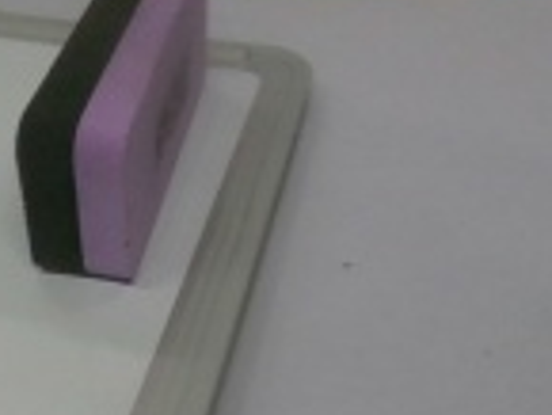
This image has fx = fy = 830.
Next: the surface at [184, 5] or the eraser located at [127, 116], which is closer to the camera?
the eraser located at [127, 116]
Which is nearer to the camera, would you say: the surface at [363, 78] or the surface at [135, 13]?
the surface at [135, 13]
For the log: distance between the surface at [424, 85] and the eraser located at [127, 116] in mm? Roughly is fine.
154 mm
